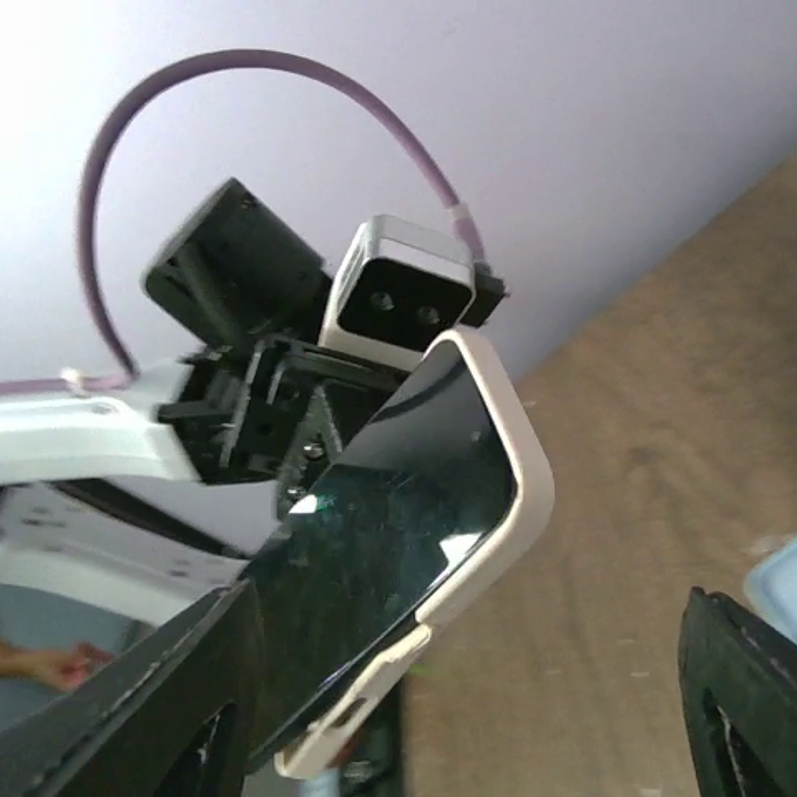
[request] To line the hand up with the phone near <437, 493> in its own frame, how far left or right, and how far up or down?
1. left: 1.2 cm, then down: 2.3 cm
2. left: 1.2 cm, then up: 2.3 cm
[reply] 1.
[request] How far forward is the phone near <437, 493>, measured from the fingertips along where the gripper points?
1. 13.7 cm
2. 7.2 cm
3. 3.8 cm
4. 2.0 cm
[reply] 2.
